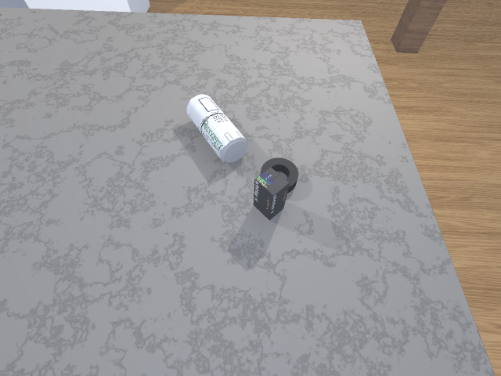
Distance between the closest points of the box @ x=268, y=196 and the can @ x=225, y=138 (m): 0.08
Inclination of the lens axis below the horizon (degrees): 57
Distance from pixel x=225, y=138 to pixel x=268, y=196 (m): 0.13
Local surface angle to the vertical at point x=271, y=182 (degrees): 90
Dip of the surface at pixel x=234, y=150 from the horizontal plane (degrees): 90
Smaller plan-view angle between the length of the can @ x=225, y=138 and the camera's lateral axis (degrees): 57
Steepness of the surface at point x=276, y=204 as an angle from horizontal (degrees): 90
